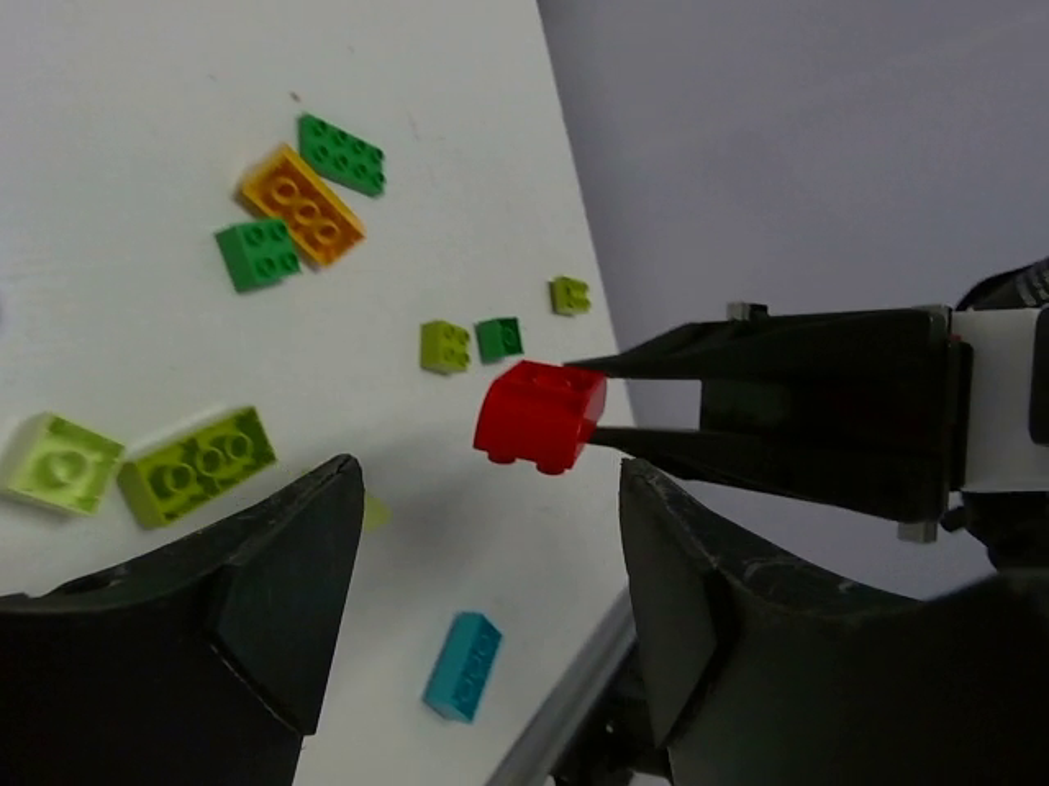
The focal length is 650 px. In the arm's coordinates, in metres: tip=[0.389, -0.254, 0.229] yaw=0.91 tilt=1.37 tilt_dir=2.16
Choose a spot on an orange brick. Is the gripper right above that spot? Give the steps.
Orange brick: at (282, 187)
Where the gripper would land: (70, 526)
Gap right in the image ≈ 0.059 m
Gap up in the image ≈ 0.189 m
Image right, in the arm's axes = (cos(yaw), sin(yaw)) = (cos(0.91), sin(0.91)) = (0.614, 0.790)
Image up, in the arm's axes = (-sin(yaw), cos(yaw)) = (-0.790, 0.614)
Move = gap right * image right + gap up * image up = 0.059 * (0.614, 0.790) + 0.189 * (-0.790, 0.614) = (-0.113, 0.163) m
Goal = tip + move = (0.389, -0.254) + (-0.113, 0.163) = (0.276, -0.091) m
Length of the move = sqrt((-0.113)^2 + 0.163^2) = 0.198 m
Lined up (within 0.02 m)? 0.198 >= 0.02, so no
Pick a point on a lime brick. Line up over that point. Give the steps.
Lime brick: at (59, 465)
Where the gripper would land: (70, 526)
Gap right in the image ≈ -0.015 m
Gap up in the image ≈ 0.021 m
Image right, in the arm's axes = (cos(yaw), sin(yaw)) = (cos(0.91), sin(0.91)) = (0.614, 0.790)
Image up, in the arm's axes = (-sin(yaw), cos(yaw)) = (-0.790, 0.614)
Move = gap right * image right + gap up * image up = -0.015 * (0.614, 0.790) + 0.021 * (-0.790, 0.614) = (-0.026, 0.001) m
Goal = tip + move = (0.389, -0.254) + (-0.026, 0.001) = (0.363, -0.253) m
Length of the move = sqrt((-0.026)^2 + 0.001^2) = 0.026 m
Lined up already (within 0.02 m)? 0.026 >= 0.02, so no
